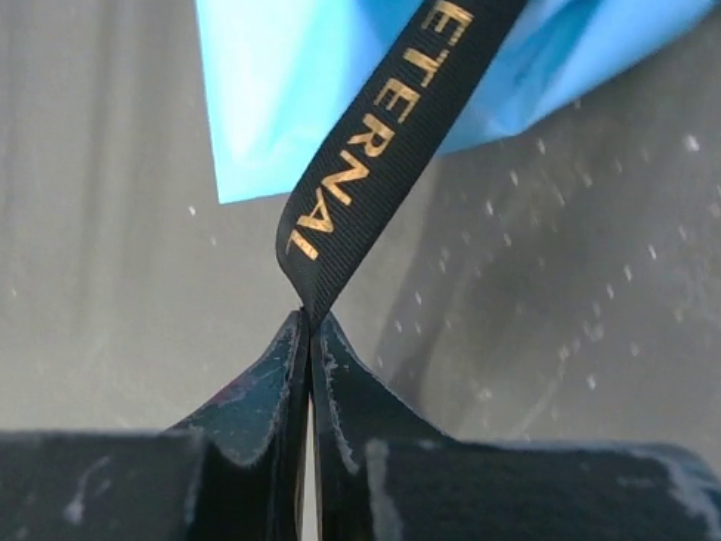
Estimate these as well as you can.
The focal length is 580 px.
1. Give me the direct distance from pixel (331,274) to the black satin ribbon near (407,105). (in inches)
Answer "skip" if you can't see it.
Close to 1.4 inches.
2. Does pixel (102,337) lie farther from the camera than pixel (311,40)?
yes
